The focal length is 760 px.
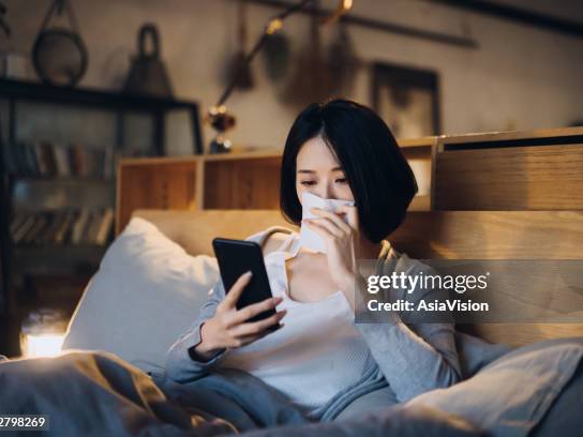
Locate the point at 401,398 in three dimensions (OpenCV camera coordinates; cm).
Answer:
(18, 30, 126)

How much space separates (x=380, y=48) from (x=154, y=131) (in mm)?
1805

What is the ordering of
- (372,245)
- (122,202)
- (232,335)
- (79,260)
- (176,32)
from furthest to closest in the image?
(176,32) > (79,260) > (122,202) > (372,245) > (232,335)

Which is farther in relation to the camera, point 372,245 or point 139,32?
point 139,32

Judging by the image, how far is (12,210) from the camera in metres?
3.42

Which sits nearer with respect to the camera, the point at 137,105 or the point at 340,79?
the point at 137,105

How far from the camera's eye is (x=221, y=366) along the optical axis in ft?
4.83

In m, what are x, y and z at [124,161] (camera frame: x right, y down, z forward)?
(-0.63, -0.22, 2.89)

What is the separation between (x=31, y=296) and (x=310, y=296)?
2252mm

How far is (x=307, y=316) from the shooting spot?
1411 millimetres

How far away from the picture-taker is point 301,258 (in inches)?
59.7

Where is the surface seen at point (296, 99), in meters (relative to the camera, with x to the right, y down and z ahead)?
(0.03, -0.74, 4.72)

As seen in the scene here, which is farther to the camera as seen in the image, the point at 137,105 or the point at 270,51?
the point at 270,51

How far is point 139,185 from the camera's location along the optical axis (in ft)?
9.71

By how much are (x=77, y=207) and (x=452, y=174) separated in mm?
2450

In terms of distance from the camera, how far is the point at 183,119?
4183 millimetres

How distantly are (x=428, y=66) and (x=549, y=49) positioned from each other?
4.36ft

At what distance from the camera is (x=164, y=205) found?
2.98 meters

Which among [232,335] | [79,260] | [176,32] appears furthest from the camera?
[176,32]

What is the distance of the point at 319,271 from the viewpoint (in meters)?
1.48

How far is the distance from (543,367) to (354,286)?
13.3 inches

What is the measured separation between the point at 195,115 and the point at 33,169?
90cm

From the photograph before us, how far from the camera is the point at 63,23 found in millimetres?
3880
